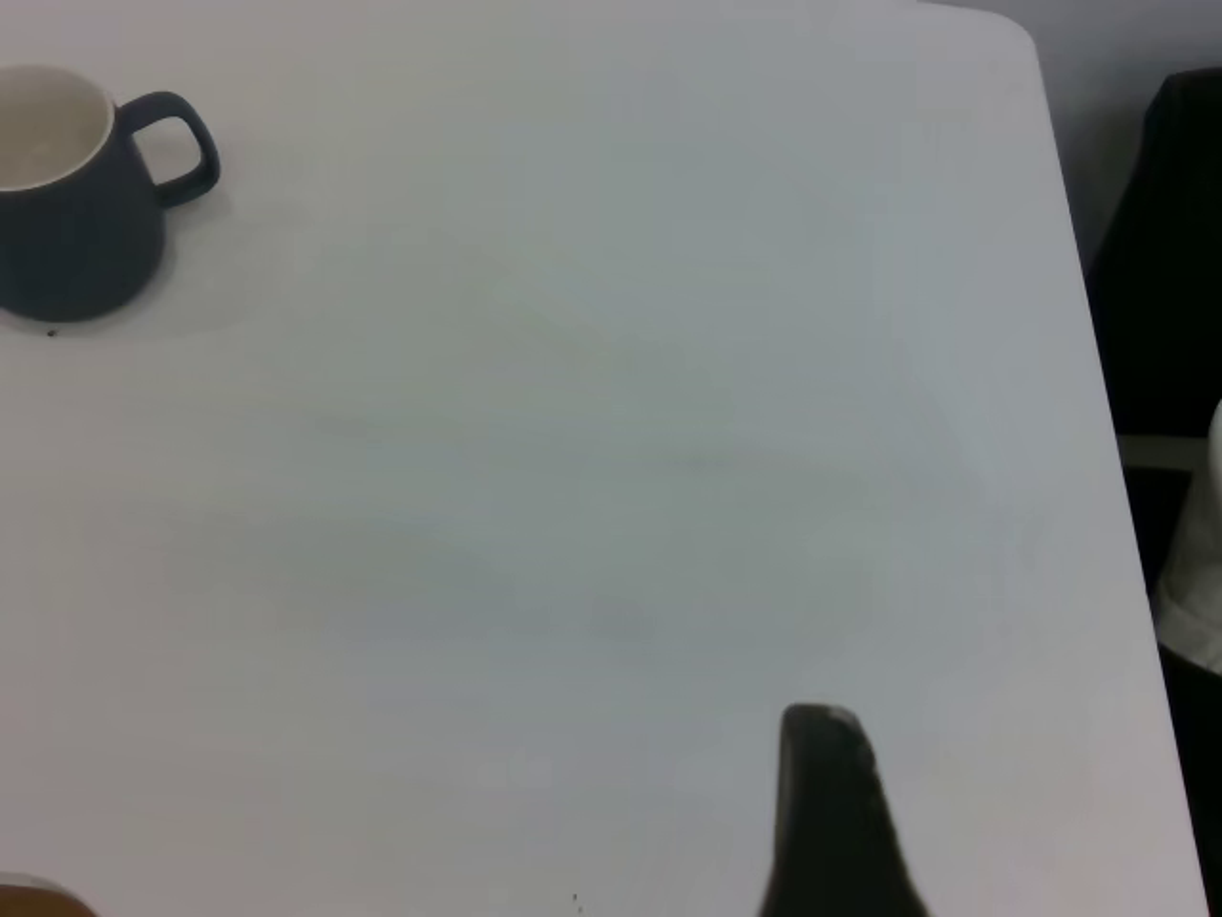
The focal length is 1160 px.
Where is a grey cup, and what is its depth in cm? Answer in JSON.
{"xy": [79, 193], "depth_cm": 48.5}
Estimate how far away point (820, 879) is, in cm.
9.1
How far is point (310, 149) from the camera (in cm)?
60.8
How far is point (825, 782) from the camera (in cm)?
10.6
